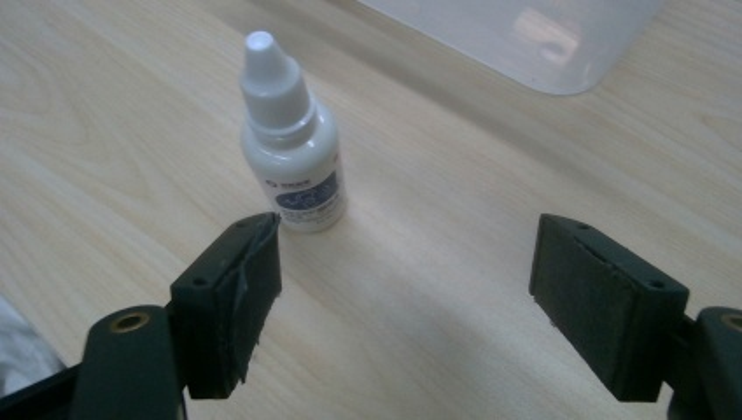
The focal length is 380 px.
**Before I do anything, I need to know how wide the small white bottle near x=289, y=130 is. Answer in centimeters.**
Somewhere near 2.7 centimeters.

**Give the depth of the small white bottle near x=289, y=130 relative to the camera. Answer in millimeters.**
It's roughly 104 millimeters from the lens.

